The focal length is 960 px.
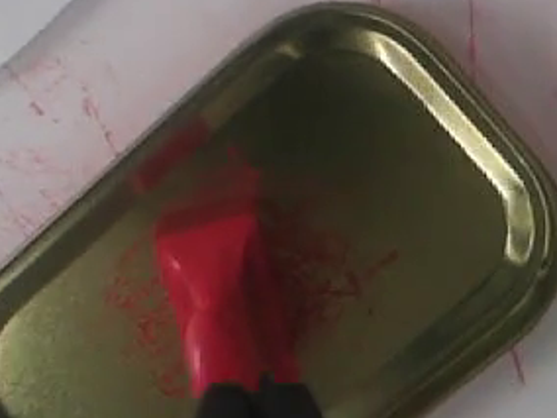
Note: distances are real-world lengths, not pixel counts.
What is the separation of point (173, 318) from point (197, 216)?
2.5 cm

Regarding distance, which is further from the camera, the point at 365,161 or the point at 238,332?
the point at 365,161

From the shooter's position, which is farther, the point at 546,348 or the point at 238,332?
the point at 546,348

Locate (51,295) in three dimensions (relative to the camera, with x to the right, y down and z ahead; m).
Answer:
(-0.049, 0.019, 0.209)

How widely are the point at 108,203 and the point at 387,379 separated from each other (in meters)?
0.07

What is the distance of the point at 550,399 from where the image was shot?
22.3cm

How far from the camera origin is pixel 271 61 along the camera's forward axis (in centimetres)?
19.8

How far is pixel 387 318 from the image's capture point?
21.5 centimetres

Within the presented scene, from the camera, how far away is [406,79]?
0.659 feet

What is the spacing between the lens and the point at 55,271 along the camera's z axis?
207 millimetres

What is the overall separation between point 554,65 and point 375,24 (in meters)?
0.04

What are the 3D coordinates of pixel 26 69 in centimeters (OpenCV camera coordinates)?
(-5.2, -2.9, 19.8)

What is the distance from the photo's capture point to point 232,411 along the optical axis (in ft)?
0.35

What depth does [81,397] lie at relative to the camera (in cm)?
21.5

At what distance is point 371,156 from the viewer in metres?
0.21

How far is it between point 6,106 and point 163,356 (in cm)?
6.4

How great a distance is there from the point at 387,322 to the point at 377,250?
0.02 metres

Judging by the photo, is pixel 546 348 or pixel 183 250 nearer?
pixel 183 250

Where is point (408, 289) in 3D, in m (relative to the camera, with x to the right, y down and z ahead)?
(0.029, 0.018, 0.213)

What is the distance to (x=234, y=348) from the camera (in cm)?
18.4
